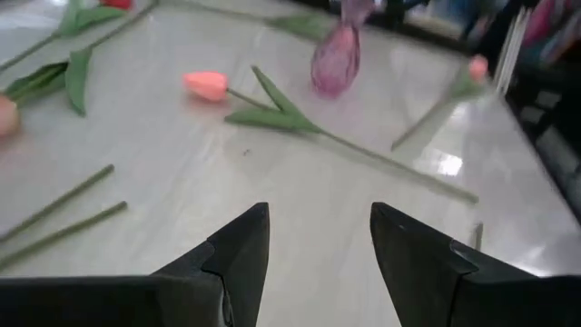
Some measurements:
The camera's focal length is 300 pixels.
With pixel x growing to the right, is the leaf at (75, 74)'s x-coordinate larger or smaller than the gripper's in the camera image?
=> smaller
To drag the leaf toward the middle of the image, which side of it do you hold, left or right?
=> right
